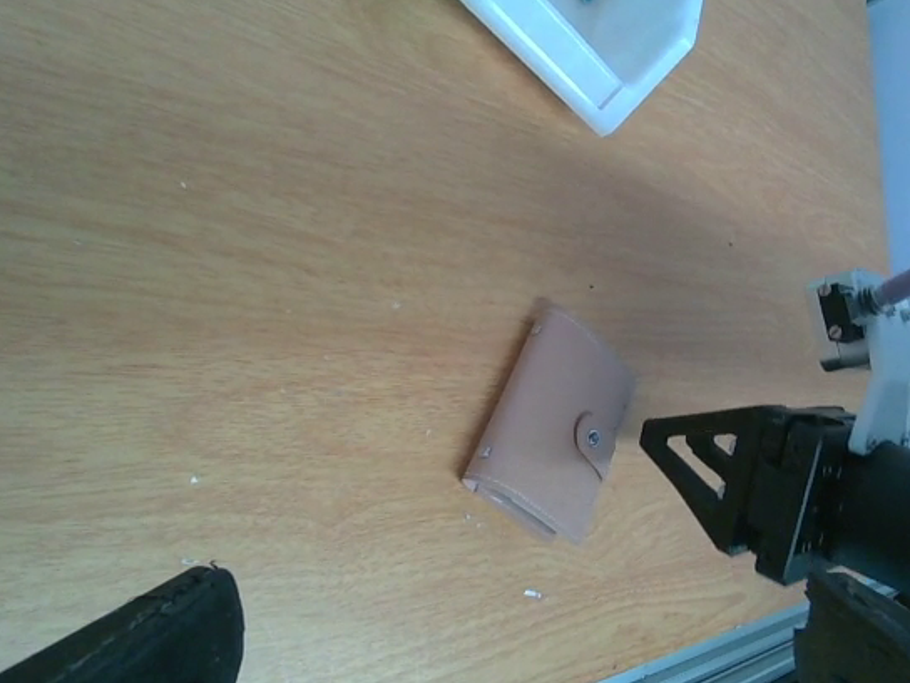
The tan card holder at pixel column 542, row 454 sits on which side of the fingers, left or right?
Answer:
right
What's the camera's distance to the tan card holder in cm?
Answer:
33.7
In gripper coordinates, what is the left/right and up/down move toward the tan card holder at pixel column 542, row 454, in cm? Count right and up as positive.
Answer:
[1.1, -11.3]
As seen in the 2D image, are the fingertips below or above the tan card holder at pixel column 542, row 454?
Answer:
below
